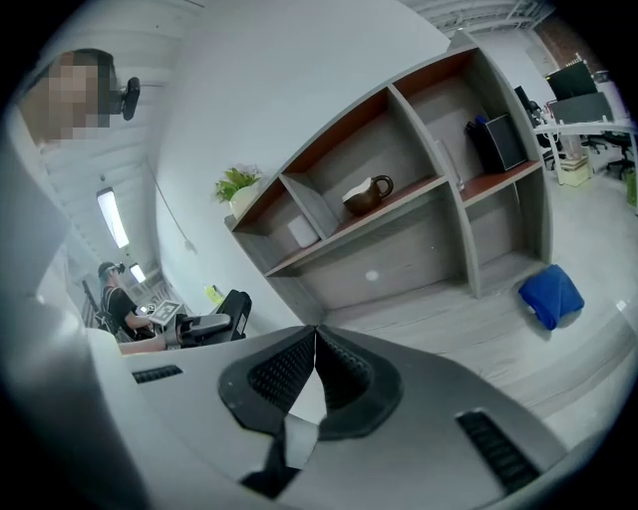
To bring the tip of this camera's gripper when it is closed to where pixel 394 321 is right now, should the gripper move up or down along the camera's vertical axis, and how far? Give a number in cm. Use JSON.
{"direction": "down", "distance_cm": 16.5}

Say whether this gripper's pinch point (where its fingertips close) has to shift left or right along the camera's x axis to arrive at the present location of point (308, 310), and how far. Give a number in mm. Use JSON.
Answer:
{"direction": "left", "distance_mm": 41}

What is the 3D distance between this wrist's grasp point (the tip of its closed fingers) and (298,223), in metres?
0.361

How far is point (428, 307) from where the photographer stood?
0.390 meters

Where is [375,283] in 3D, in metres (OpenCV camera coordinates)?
(0.211, 0.112, 0.544)

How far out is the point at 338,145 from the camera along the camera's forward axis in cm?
37.2

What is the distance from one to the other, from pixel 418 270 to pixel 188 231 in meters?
1.648

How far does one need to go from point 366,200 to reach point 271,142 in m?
0.409

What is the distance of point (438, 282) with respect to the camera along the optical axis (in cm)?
43.7

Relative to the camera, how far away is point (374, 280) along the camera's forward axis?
1.773 feet

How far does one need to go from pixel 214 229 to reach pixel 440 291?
1219 millimetres

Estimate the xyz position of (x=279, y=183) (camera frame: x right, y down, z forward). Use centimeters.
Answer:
(-11.4, -20.2, 40.4)

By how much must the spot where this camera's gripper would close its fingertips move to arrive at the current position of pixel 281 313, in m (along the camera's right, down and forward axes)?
(-0.257, 0.364, 0.890)

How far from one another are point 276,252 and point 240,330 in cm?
40.2

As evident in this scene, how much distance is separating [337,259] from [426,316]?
351 mm

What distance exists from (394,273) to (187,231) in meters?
1.600

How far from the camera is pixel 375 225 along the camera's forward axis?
16.93 inches

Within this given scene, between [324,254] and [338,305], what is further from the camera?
[338,305]

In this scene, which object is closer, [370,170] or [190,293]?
[370,170]

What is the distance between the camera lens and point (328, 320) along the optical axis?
651 mm

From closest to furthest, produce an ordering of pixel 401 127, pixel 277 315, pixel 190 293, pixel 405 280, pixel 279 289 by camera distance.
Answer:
pixel 401 127, pixel 405 280, pixel 279 289, pixel 277 315, pixel 190 293

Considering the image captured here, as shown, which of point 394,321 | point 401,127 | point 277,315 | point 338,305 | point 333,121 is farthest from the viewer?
point 277,315

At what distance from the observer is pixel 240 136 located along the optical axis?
488 millimetres

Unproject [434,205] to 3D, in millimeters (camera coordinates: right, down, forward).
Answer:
(320, -134, 350)

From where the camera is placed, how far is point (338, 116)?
9.43 inches

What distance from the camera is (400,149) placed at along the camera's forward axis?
320mm

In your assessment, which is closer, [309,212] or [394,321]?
[309,212]
